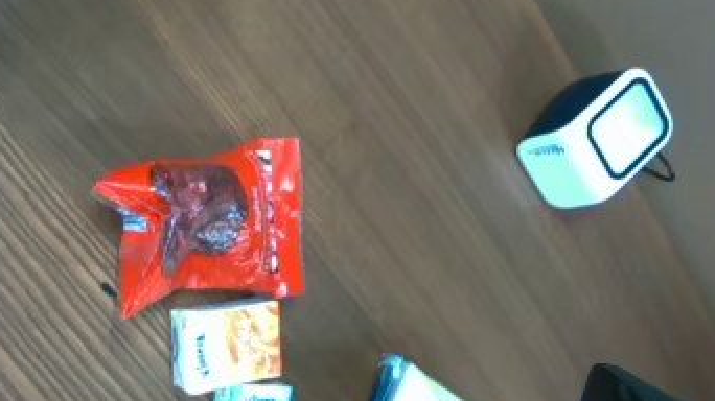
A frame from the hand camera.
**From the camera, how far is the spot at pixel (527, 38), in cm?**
Maybe 71.7 cm.

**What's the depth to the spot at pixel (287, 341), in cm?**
It's 50.6 cm away.

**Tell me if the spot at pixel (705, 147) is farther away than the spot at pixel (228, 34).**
yes

